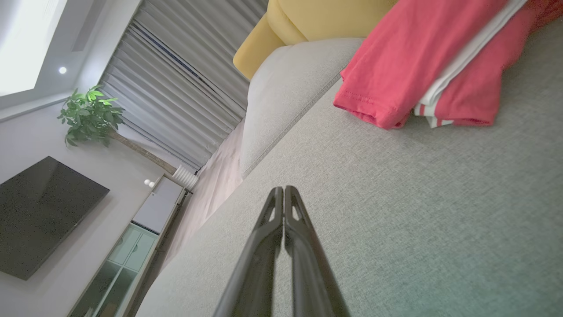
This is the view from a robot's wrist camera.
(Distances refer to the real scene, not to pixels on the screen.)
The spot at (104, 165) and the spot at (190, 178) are 1.10 m apart.
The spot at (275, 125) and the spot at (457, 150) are 0.52 m apart.
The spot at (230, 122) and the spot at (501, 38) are 3.86 m apart.
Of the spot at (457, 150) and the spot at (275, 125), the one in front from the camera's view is the spot at (457, 150).
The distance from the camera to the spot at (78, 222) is 2.08 m.
